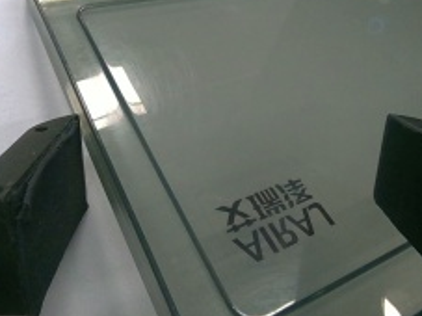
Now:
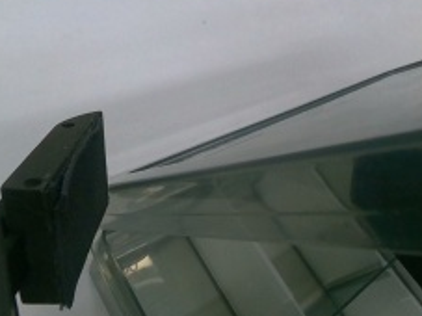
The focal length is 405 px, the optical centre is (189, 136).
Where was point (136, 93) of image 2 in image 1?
[283, 110]
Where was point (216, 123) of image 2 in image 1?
hidden
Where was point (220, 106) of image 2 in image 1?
hidden
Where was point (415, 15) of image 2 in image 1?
out of view
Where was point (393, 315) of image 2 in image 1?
out of view
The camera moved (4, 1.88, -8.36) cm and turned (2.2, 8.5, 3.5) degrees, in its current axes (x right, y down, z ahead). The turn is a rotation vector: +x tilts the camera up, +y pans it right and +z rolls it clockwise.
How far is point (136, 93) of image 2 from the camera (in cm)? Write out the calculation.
Same point in image 1: (283, 110)
Lens distortion: small
With the camera's turn undone = (283, 110) rotated by (-2.2, -8.5, -3.5) degrees = (220, 122)
Shift in x = 220 - 136 = 84 px
Pixels from centre = 220 - 189 = 31 px
Depth = (focal length * move right - pixels from centre * move ahead) / shift = (405 * 4 - 31 * (-8.36)) / 84 = (1620 - (-259.16)) / 84 = 1879.16 / 84 = 22.4 cm
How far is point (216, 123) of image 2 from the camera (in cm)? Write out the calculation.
Same point in image 1: hidden, so can't triangulate
Depth ~ 23.2 cm
